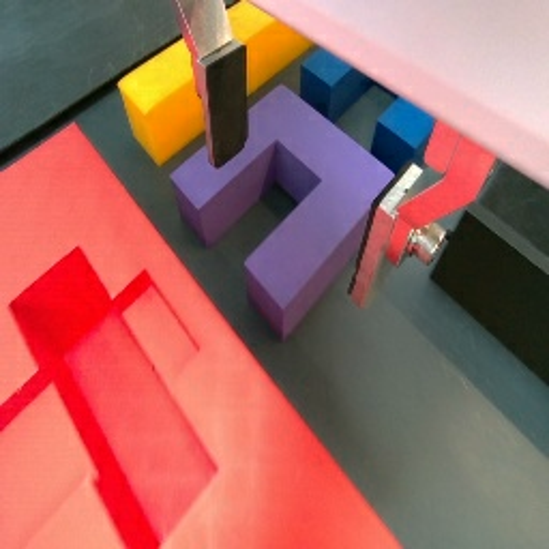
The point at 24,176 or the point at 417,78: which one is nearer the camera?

the point at 417,78

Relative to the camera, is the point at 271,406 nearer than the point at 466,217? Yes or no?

yes

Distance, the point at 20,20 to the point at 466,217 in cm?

32.3 cm

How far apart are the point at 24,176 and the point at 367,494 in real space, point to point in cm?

21.4 cm

